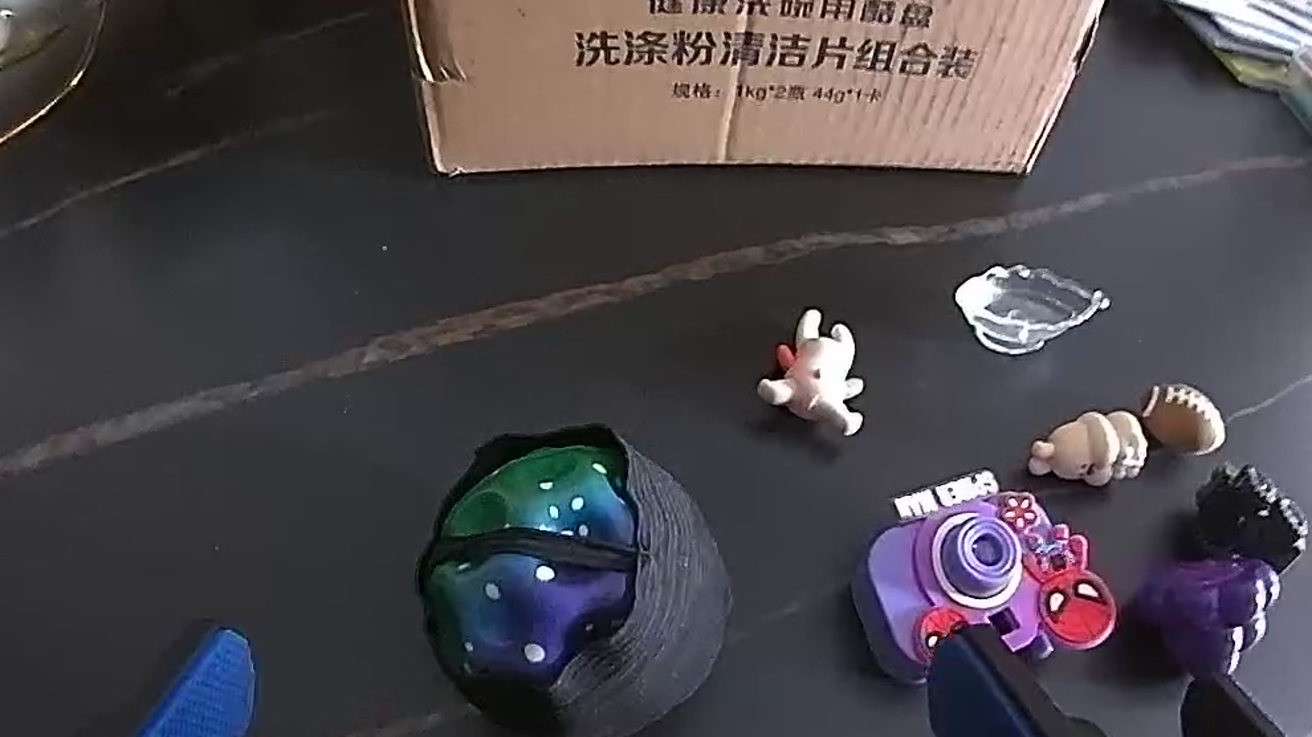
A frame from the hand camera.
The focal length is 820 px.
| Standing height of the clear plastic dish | 0.7 in |
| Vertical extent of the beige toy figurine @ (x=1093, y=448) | 0.8 in |
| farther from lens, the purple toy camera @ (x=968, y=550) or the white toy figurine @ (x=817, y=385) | the white toy figurine |
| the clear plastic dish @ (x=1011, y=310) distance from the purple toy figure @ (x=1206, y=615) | 4.5 in |
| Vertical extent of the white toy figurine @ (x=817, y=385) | 0.7 in |
